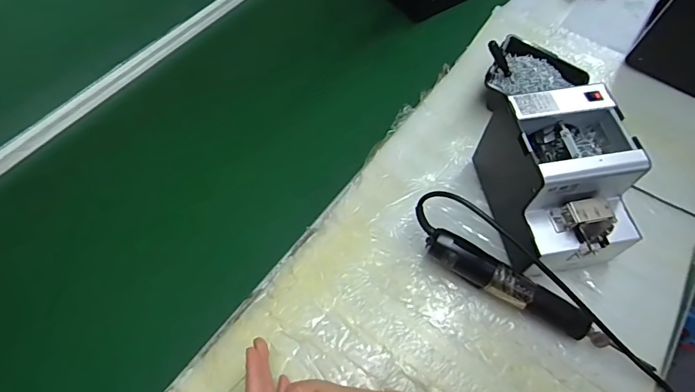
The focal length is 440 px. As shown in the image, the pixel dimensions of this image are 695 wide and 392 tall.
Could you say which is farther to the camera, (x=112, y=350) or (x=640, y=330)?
(x=112, y=350)

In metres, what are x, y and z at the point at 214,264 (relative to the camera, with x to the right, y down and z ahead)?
(-0.239, 0.124, 0.798)

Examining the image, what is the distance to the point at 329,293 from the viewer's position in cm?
53.2

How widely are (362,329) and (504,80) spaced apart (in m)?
0.41

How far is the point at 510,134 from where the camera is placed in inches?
20.04

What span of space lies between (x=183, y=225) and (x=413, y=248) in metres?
0.44

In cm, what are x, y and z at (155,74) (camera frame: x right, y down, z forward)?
(-32.0, -20.3, 74.1)

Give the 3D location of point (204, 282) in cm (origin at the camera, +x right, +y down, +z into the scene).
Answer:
(-25.6, 15.5, 79.4)

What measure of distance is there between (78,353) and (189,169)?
33.3 cm

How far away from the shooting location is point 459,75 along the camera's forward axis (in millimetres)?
726

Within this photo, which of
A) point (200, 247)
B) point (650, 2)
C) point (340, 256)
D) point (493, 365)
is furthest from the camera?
point (650, 2)

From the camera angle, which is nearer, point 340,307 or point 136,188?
point 340,307

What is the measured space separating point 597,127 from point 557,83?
156 millimetres

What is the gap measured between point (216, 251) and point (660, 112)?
2.642ft

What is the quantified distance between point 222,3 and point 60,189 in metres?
0.43

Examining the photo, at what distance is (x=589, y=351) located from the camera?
495 millimetres

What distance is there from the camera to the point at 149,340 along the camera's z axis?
74.5 centimetres

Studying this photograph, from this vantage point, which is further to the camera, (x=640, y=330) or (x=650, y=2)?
(x=650, y=2)

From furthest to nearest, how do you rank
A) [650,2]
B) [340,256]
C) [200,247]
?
1. [650,2]
2. [200,247]
3. [340,256]

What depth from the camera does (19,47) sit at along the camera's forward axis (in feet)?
3.07

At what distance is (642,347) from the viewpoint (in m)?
0.51

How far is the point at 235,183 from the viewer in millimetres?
801

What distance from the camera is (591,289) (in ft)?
1.78
